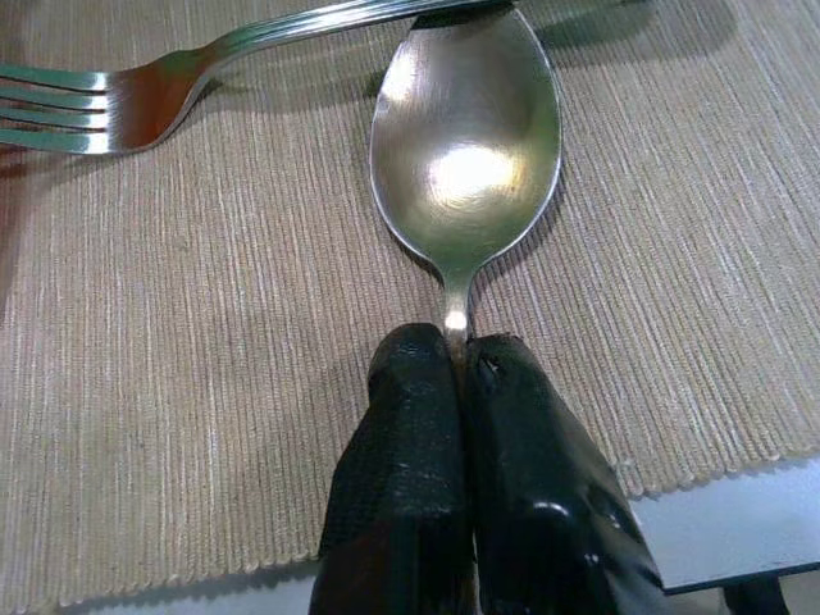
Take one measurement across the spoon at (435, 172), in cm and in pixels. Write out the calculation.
Physical size ≈ 4.2 cm
Opposite edges: (369, 172), (559, 172)
Size in pixels = 559 - 369 = 190 px
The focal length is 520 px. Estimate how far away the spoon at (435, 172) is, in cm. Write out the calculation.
Depth = focal length · physical size / size in pixels = 520 · 4.2 / 190 = 11.5 cm
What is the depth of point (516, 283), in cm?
11.5
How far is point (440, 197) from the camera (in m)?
0.12
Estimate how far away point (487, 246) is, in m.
0.11
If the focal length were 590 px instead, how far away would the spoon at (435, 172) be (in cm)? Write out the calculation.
Depth = focal length · physical size / size in pixels = 590 · 4.2 / 190 = 13.0 cm
